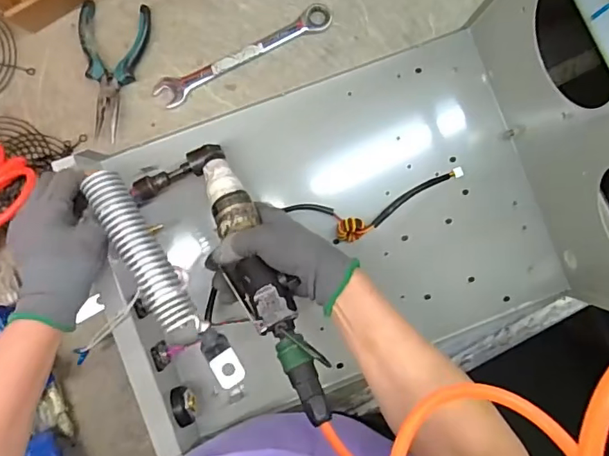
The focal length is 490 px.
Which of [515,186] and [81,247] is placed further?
[515,186]

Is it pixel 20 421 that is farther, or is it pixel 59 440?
pixel 59 440

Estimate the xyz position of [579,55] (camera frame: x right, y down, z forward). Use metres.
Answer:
(0.226, -0.143, 0.379)

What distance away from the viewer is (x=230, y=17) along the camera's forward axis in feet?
1.857

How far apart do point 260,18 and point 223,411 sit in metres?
0.445

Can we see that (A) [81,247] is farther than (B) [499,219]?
No

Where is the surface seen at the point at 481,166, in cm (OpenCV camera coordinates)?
(20.3, -7.3, 54.6)

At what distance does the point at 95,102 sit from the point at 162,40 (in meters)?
0.103

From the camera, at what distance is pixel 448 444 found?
384 mm

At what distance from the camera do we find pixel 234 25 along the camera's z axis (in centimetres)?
56.7

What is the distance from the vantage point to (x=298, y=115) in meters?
0.554

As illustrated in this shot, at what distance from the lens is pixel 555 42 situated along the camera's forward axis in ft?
1.316

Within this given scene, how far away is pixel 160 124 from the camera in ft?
1.868

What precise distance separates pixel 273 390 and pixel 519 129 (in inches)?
15.54

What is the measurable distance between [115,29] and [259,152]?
223 mm

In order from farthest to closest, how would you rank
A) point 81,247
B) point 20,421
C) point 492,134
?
1. point 492,134
2. point 81,247
3. point 20,421

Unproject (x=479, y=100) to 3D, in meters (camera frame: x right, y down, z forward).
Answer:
(0.202, -0.149, 0.543)

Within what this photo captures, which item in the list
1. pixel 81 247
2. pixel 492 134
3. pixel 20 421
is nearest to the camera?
pixel 20 421

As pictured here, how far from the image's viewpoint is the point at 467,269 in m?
0.560

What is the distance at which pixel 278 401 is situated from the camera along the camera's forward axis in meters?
0.555

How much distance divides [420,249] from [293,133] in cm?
19.5

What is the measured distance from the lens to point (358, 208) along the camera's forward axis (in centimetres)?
56.2

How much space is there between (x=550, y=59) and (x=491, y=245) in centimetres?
22.3
